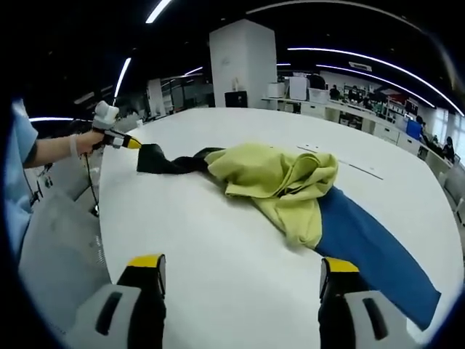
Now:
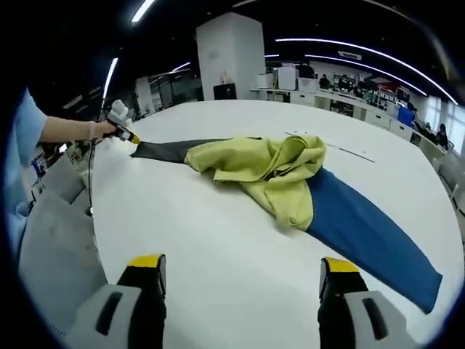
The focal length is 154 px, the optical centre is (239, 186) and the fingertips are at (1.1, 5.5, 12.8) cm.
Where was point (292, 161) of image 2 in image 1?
[304, 179]
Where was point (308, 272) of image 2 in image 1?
[314, 288]
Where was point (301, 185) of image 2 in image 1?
[311, 204]
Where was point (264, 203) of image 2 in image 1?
[275, 219]
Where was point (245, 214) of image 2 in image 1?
[256, 230]
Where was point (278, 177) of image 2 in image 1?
[289, 194]
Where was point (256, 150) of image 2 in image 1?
[268, 165]
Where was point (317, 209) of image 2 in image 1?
[325, 228]
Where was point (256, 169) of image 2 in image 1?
[268, 186]
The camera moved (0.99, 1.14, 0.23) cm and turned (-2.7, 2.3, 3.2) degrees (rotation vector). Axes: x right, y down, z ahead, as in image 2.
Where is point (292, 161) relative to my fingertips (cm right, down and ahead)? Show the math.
In image 1: (304, 179)
Lens distortion: small
Without the rotation = (304, 179) rotated by (2.7, -2.3, -3.2) degrees = (296, 168)
Shift in y = 168 - 161 = 7 px, too small to triangulate
Depth by eye ~ 24.5 cm
Right of the camera ~ 8.9 cm
Down from the camera ~ -4.2 cm
From the fingertips = (right, down, depth) - fingertips = (8.9, -4.2, 24.5) - (1.1, 5.5, 12.8) = (7.8, -9.7, 11.7) cm
Would the fingertips close on that exact spot? no
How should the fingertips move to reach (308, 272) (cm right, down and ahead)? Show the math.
In image 1: (314, 288)
Lens distortion: too large to triangulate
Depth by eye ~ 14.2 cm
Right of the camera ~ 7.7 cm
Down from the camera ~ 9.7 cm
From the fingertips = (right, down, depth) - fingertips = (7.7, 9.7, 14.2) - (1.1, 5.5, 12.8) = (6.6, 4.2, 1.4) cm
Would the fingertips close on that exact spot? no
